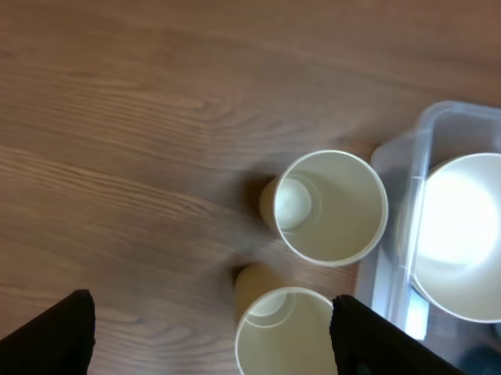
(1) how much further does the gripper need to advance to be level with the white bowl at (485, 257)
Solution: ~9.9 inches
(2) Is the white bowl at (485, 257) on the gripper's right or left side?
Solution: Right
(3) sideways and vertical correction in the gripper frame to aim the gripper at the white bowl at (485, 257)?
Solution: 12.4 inches right; 7.1 inches down
